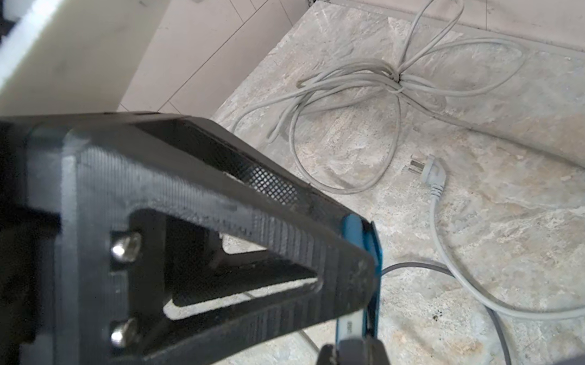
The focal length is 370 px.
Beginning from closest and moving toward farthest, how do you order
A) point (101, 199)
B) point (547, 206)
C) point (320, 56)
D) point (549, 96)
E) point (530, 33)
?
point (101, 199), point (547, 206), point (549, 96), point (530, 33), point (320, 56)

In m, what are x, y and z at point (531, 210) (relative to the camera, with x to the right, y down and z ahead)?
(0.268, 0.030, 0.379)

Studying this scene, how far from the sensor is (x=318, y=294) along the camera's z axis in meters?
0.099

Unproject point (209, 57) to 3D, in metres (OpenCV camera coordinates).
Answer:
(-0.156, -0.226, 0.719)

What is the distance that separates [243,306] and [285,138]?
1.639 ft

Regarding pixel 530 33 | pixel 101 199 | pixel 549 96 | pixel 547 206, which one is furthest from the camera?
pixel 530 33

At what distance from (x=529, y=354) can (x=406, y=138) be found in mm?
275

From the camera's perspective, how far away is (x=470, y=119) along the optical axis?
0.464 metres

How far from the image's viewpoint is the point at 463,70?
505 mm

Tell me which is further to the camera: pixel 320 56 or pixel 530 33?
pixel 320 56

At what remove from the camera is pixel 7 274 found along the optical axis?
0.092 m

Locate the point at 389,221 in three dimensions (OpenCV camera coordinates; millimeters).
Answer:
(123, 46, 450)

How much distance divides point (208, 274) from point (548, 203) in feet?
1.295

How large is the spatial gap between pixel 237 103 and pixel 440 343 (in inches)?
19.76

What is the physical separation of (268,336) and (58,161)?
0.209 feet

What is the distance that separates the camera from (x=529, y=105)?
0.433 m

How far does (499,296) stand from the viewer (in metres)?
0.358

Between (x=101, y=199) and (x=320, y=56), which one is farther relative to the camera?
(x=320, y=56)

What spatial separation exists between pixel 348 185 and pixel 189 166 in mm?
417

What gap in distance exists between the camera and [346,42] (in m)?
0.641

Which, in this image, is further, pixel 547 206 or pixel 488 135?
pixel 488 135

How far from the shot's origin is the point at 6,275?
0.300 ft

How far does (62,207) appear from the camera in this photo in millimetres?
91
